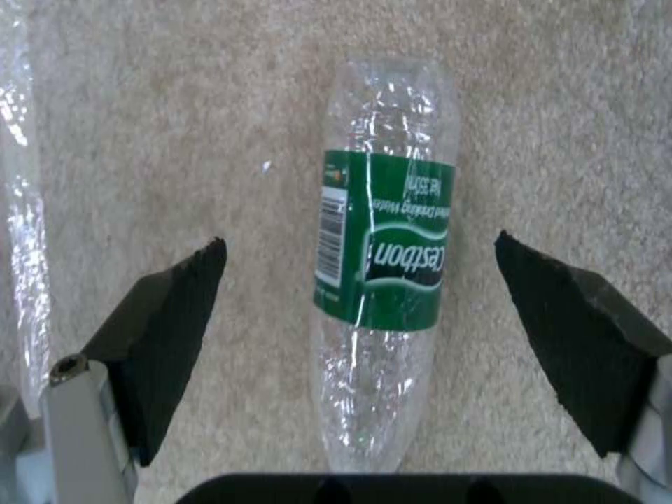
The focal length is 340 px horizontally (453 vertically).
What's the range from the camera to the surface at 407,372? [centimetres] Reply in plain English.
=> Measured from the camera, the surface at 407,372 is 14.9 cm away.
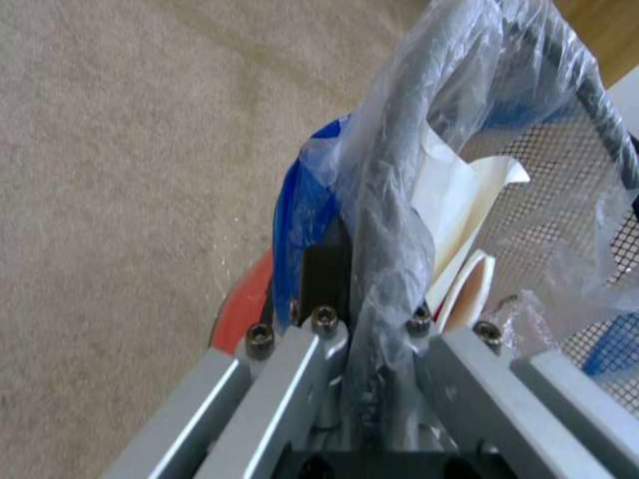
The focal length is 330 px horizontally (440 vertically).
What's the range from the camera to the surface at 64,37? [centimetres] Reply in plain English.
=> Measured from the camera, the surface at 64,37 is 48.3 cm away.
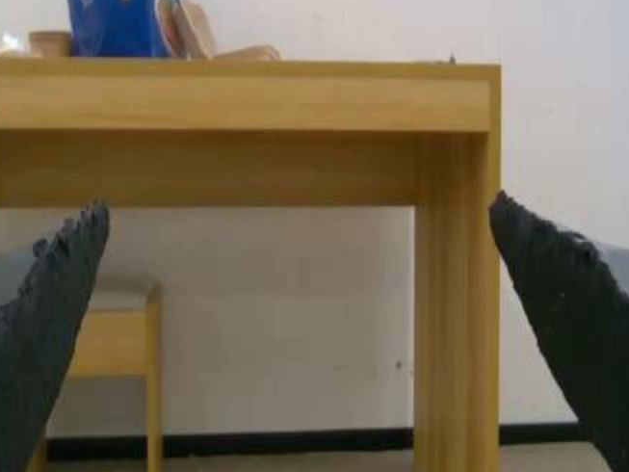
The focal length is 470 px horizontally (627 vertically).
What's the range from the camera to the surface at 311,459? [centimetres] Reply in plain English.
=> Measured from the camera, the surface at 311,459 is 136.5 cm away.
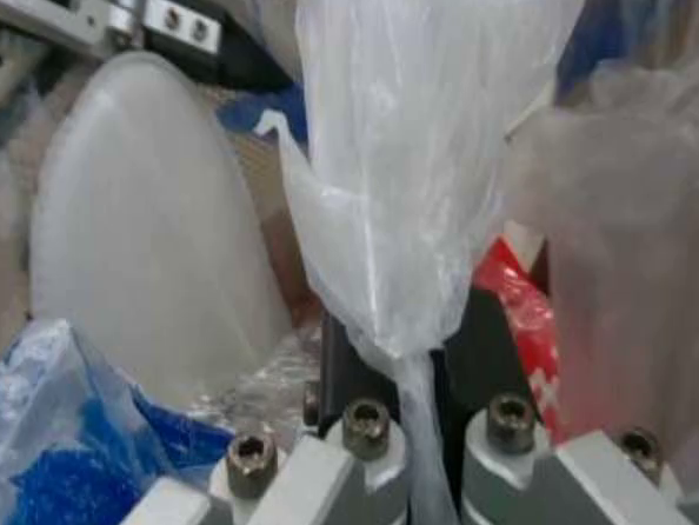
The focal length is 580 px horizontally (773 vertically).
What's the range from the camera to the surface at 147,53? [centimetres] Reply in plain English.
=> Measured from the camera, the surface at 147,53 is 20.1 cm away.
